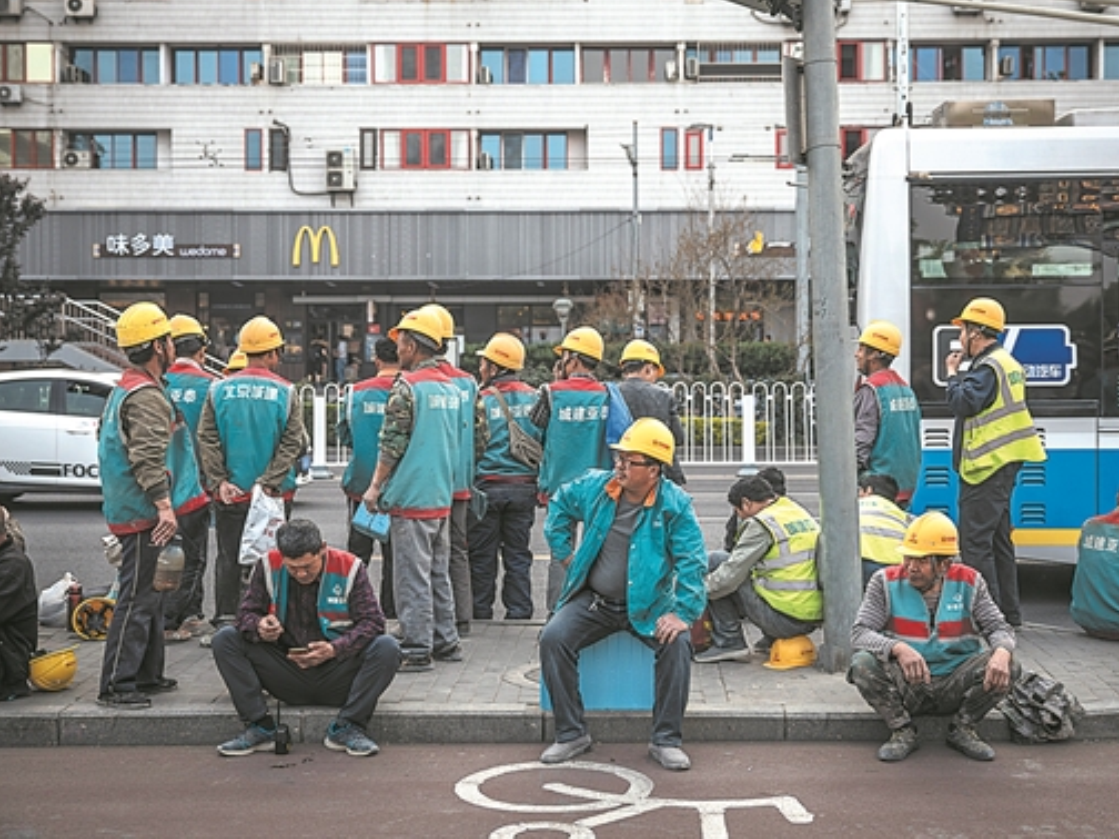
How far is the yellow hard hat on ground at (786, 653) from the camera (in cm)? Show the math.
Endpoints: (763, 663), (816, 654)
Physical size ≈ 30.9 cm
Size in pixels = sqrt((816 - 763)^2 + (663 - 654)^2) = 54 px
Focal length ≈ 1350 px
Distance = focal length * physical size / size in pixels = 1350 * 30.9 / 54 = 772.5 cm
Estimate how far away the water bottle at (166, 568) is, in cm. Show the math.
Endpoints: (175, 538), (164, 592)
Physical size ≈ 28.0 cm
Size in pixels = sqrt((175 - 164)^2 + (592 - 538)^2) = 55 px
Distance = focal length * physical size / size in pixels = 1350 * 28.0 / 55 = 687.3 cm
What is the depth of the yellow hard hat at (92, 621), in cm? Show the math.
Endpoints: (93, 596), (93, 641)
Physical size ≈ 28.1 cm
Size in pixels = 641 - 596 = 45 px
Distance = focal length * physical size / size in pixels = 1350 * 28.1 / 45 = 843.0 cm
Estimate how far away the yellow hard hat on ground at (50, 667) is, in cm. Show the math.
Endpoints: (28, 669), (77, 669)
Physical size ≈ 25.5 cm
Size in pixels = 77 - 28 = 49 px
Distance = focal length * physical size / size in pixels = 1350 * 25.5 / 49 = 702.6 cm
